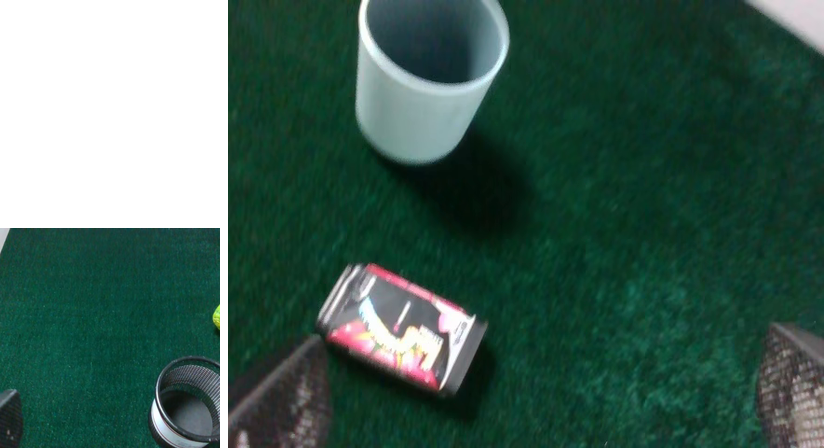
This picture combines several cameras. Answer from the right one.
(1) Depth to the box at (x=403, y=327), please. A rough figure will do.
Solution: Roughly 28 centimeters.
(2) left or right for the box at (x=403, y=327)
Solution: Left.
